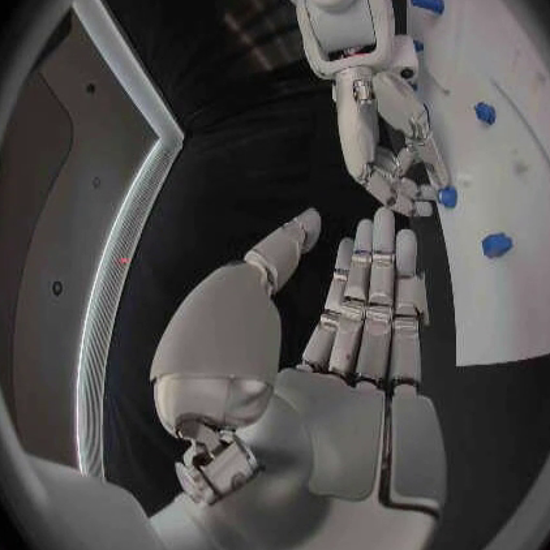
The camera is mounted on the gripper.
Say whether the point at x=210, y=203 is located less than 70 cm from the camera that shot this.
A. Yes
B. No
B. No
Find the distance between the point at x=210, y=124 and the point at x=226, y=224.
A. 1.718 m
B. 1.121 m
B. 1.121 m
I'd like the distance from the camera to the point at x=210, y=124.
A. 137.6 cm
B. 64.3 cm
A. 137.6 cm
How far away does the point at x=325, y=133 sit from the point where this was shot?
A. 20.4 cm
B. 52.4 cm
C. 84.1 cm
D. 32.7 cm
C. 84.1 cm
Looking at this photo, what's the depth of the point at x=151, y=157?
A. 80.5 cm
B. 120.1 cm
B. 120.1 cm
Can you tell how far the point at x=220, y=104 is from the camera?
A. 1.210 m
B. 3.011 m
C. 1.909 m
A. 1.210 m
